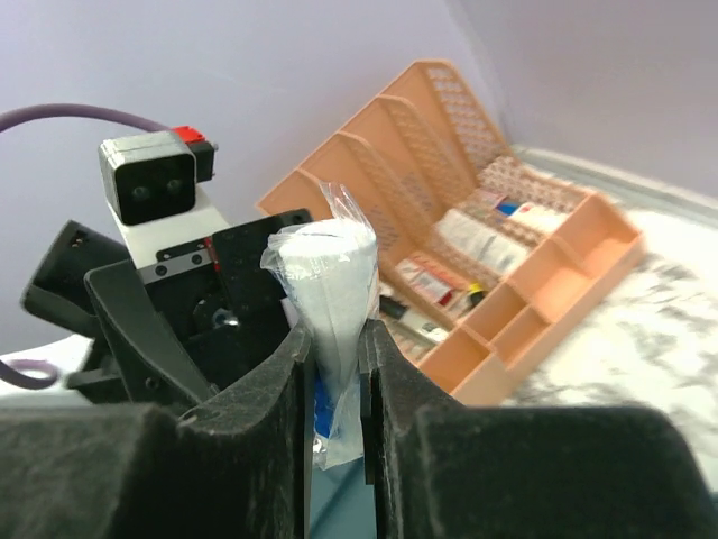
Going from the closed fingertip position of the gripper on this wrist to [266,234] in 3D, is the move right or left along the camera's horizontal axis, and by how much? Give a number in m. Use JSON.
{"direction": "left", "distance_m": 0.049}

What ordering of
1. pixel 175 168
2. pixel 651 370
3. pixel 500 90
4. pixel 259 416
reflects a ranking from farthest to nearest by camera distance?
pixel 500 90
pixel 651 370
pixel 175 168
pixel 259 416

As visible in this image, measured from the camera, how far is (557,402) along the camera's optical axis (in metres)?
0.512

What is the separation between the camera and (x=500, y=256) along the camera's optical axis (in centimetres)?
65.0

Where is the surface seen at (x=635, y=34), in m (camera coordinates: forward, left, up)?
(0.484, -0.304, 0.263)

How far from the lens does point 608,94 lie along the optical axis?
583mm

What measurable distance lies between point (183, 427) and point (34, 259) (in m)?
0.740

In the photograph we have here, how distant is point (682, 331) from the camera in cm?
48.7

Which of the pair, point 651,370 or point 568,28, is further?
point 568,28

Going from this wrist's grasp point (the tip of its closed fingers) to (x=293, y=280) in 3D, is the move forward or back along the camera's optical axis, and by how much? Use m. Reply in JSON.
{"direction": "back", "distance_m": 0.026}

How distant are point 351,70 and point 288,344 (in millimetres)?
673

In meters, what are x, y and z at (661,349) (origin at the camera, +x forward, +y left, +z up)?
(0.487, -0.335, -0.087)

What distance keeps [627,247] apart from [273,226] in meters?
0.471

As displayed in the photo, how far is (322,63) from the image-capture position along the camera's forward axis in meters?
0.675

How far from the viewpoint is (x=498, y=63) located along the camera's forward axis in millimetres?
734

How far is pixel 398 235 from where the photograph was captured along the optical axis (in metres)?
0.763

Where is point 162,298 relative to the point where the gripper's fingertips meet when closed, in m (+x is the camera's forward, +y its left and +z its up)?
(0.087, 0.100, 0.004)

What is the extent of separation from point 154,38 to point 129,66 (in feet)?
0.162

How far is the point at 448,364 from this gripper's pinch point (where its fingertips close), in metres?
0.436

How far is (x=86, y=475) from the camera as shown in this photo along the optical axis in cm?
3.1

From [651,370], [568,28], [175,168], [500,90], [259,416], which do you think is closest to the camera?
[259,416]

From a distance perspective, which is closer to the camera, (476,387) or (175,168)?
(175,168)

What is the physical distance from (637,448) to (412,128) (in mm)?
660

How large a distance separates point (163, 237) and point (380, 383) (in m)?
0.197

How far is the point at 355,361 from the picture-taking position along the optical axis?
131 mm

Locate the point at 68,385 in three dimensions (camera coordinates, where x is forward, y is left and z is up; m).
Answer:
(0.328, 0.219, -0.086)
